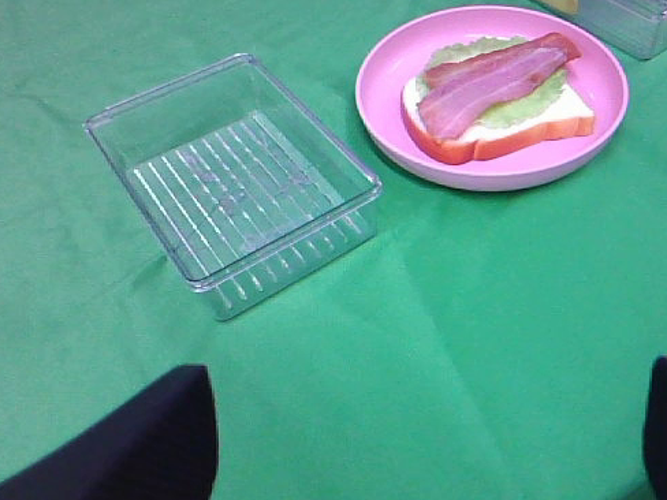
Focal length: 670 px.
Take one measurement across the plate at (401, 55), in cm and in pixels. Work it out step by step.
Real span ≈ 20.7 cm
Opposite edges: (356, 98), (628, 98)
Apparent span = 628 - 356 = 272 px
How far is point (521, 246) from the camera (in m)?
0.458
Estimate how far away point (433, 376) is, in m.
0.396
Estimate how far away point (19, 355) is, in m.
0.414
